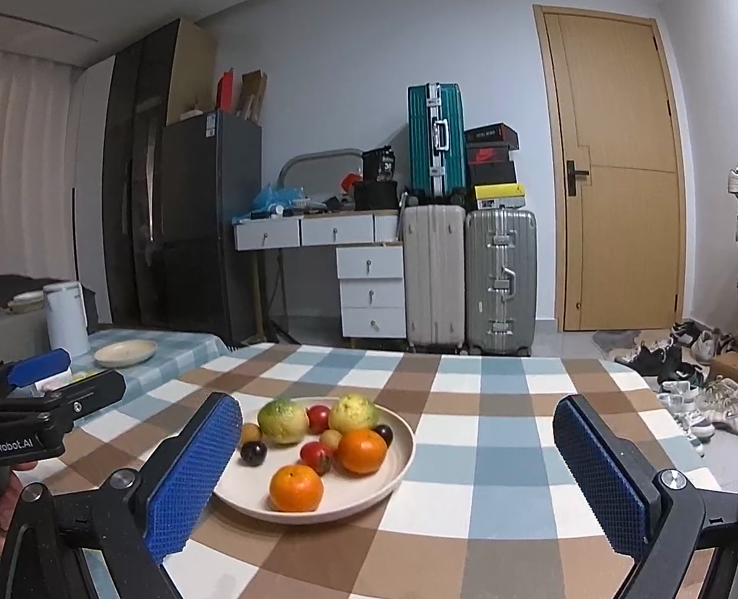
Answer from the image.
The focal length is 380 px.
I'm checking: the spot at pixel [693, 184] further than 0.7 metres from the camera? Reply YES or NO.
YES

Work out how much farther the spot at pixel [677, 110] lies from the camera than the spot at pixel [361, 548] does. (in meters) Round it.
1.4 metres

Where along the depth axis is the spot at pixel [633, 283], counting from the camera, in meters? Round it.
2.0 metres

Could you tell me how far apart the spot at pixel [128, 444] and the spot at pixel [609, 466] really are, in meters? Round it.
0.4 metres

